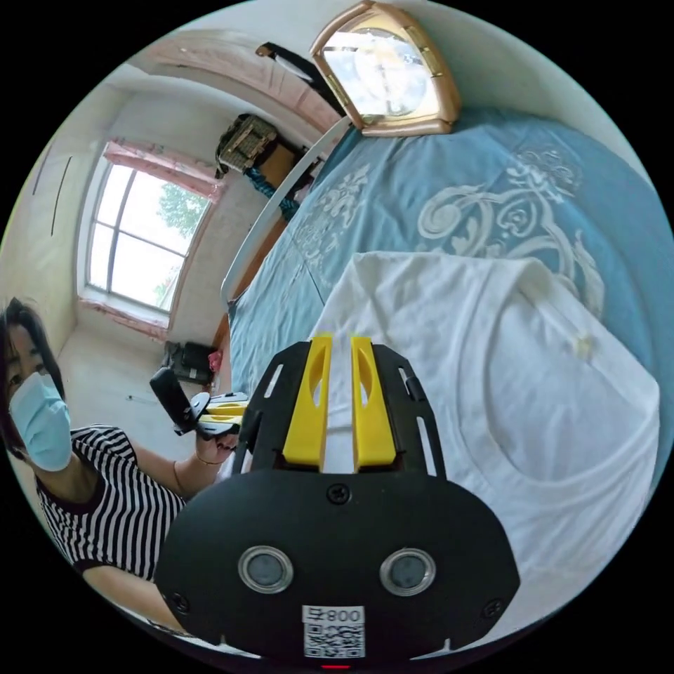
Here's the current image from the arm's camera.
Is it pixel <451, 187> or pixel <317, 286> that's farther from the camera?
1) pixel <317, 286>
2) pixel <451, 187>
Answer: 1)
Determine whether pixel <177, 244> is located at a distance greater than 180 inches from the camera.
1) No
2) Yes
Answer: 1)
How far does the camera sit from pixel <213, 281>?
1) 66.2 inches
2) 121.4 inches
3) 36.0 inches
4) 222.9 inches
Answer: 2)
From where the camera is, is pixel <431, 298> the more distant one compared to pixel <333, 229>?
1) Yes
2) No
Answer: 2)
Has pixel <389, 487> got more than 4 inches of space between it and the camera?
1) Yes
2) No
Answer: 2)
